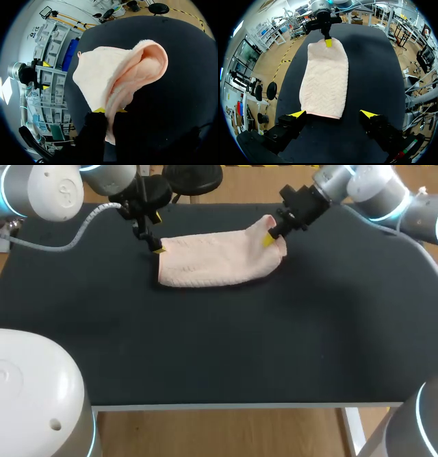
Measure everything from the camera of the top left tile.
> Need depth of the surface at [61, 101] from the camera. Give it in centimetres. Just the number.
201.7
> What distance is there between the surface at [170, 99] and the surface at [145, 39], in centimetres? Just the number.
14.9
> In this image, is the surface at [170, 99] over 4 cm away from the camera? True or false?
True
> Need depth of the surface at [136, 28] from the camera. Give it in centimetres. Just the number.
16.3
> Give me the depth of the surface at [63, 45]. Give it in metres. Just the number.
1.536
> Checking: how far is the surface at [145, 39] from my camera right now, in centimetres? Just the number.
14.5
